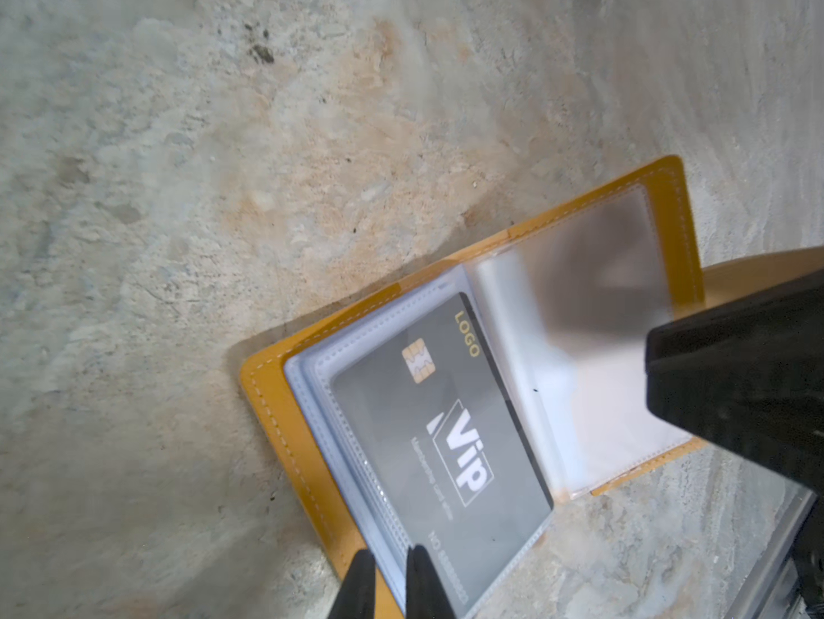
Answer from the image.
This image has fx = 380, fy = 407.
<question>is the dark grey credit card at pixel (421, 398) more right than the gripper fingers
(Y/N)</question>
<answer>Y</answer>
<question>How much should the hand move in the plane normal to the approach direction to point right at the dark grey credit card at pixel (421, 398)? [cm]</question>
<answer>It's 1.1 centimeters right and 2.3 centimeters up.</answer>
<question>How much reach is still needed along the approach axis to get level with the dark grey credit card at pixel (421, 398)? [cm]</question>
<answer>I'd say 3.6 centimeters.</answer>
